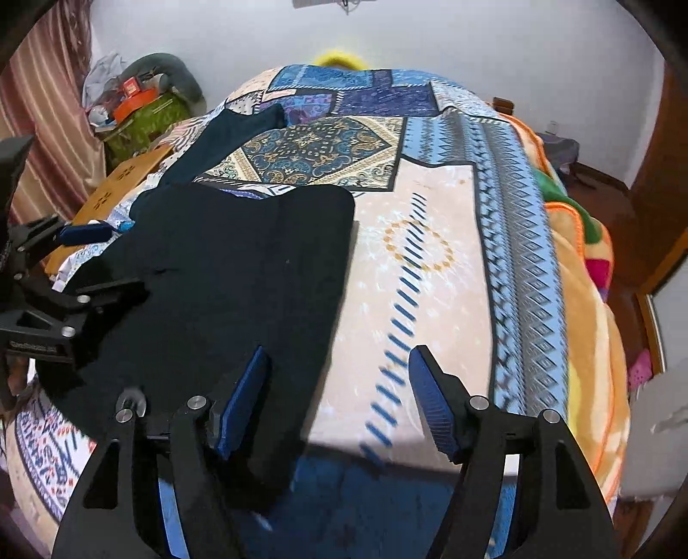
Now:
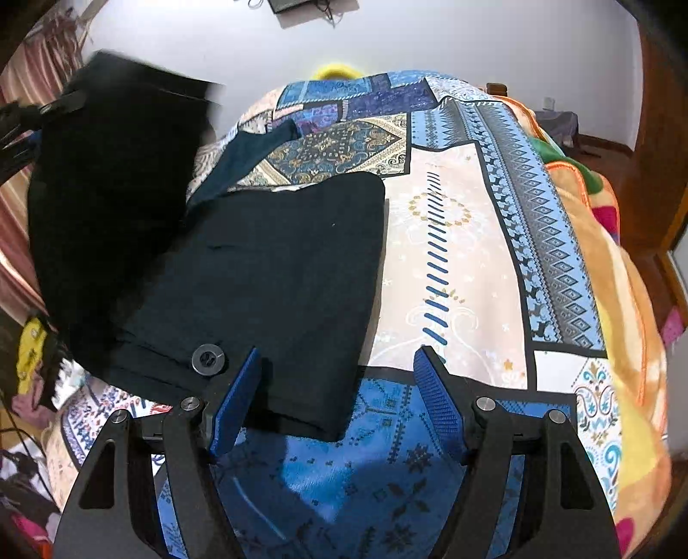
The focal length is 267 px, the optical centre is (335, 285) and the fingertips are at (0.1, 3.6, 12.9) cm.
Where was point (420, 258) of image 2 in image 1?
[384, 311]
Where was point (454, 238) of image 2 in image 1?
[429, 288]
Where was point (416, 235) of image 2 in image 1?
[385, 278]
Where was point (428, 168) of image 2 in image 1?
[415, 188]
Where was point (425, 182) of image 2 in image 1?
[409, 206]
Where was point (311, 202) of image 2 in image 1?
[271, 214]
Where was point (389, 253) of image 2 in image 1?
[350, 297]
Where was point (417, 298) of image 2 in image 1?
[373, 364]
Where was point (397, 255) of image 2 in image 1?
[359, 302]
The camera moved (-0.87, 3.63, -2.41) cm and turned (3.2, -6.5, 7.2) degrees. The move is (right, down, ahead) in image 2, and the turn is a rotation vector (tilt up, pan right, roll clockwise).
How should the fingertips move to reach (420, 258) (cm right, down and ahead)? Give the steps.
Same point in image 1: (384, 311)
Lens distortion: small
Corrected for the turn = (384, 311) rotated by (-3.2, 6.5, -7.2) degrees = (420, 319)
Parallax in y = 319 - 258 = 61 px
Pixels from centre = 319 - 285 = 34 px
Depth = (focal length × move down - pixels from centre × move ahead) / parallax = (267 × 3.63 - 34 × (-2.41)) / 61 = (969.21 - (-81.94)) / 61 = 1051.15 / 61 = 17.2 cm
Right of the camera ≈ 5.7 cm
Down from the camera ≈ -1.8 cm
From the fingertips = (right, down, depth) - fingertips = (5.7, -1.8, 17.2) - (0.1, 3.6, 12.9) = (5.6, -5.4, 4.3) cm
If I closed now, would that point be between the fingertips? no
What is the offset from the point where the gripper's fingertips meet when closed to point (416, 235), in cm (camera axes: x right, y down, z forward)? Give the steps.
Same point in image 1: (385, 278)
Lens distortion: small
Corrected for the turn = (385, 278) rotated by (-3.2, 6.5, -7.2) degrees = (417, 285)
Parallax in y = 285 - 235 = 50 px
Pixels from centre = 285 - 285 = 0 px
Depth = (focal length × move down - pixels from centre × move ahead) / parallax = (267 × 3.63 - 0 × (-2.41)) / 50 = (969.21 - 0) / 50 = 969.21 / 50 = 19.4 cm
Right of the camera ≈ 6.1 cm
Down from the camera ≈ -3.8 cm
From the fingertips = (right, down, depth) - fingertips = (6.1, -3.8, 19.4) - (0.1, 3.6, 12.9) = (6.0, -7.4, 6.5) cm
If I closed now, would that point be between the fingertips? no
